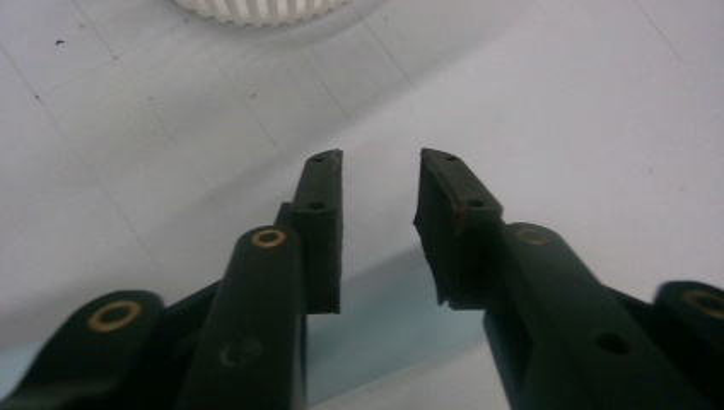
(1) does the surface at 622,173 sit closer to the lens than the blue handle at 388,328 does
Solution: no
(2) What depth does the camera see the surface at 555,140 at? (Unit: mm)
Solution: That's 161 millimeters.
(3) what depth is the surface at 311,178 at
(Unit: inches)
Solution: The surface at 311,178 sits about 3.8 inches away.
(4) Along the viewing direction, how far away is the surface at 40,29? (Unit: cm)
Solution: It's 13.6 centimeters away.
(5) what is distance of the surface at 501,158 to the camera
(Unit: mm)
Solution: Its depth is about 156 millimeters.
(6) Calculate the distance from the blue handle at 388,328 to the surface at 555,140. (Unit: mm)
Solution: I get 108 millimeters.
